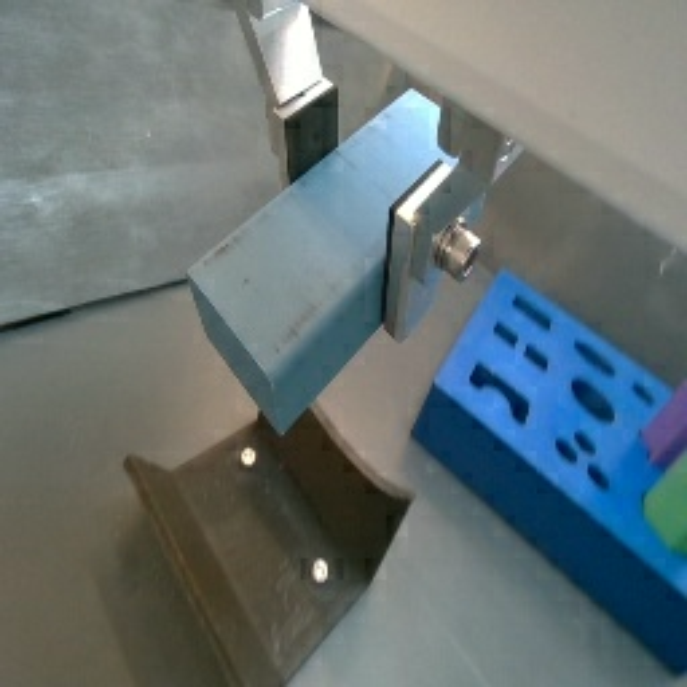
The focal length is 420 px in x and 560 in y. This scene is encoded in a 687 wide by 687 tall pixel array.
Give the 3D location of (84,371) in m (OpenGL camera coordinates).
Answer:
(-0.183, -0.016, -0.303)

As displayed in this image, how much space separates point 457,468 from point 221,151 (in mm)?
324

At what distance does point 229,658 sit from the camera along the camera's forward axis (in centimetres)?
18.8

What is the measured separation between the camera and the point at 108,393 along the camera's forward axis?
0.298 m

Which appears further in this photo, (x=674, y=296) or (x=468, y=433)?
(x=674, y=296)

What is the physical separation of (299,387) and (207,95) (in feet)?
1.254

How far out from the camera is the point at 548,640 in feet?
0.934

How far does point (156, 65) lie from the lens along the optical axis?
0.390m

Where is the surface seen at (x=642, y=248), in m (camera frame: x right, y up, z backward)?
(0.367, 0.085, -0.495)

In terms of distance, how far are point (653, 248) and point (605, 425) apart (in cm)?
22.9

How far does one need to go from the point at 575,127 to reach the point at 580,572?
328mm

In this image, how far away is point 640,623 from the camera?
0.300 m

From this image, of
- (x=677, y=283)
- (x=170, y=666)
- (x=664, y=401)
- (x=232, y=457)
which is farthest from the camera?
(x=677, y=283)

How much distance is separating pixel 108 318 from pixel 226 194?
15.2 cm

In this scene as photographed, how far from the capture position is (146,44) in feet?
1.261

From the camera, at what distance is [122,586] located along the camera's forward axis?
0.228 meters

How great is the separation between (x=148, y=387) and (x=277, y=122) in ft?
0.750

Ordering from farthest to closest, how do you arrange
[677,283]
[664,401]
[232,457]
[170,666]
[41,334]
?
[677,283]
[664,401]
[41,334]
[232,457]
[170,666]

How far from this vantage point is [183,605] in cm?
23.2

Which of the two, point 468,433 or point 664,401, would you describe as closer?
point 468,433

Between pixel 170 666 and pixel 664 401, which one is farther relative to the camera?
pixel 664 401

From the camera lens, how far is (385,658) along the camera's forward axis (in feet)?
0.807

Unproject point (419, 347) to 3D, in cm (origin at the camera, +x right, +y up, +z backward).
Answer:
(8.9, -0.3, -44.5)
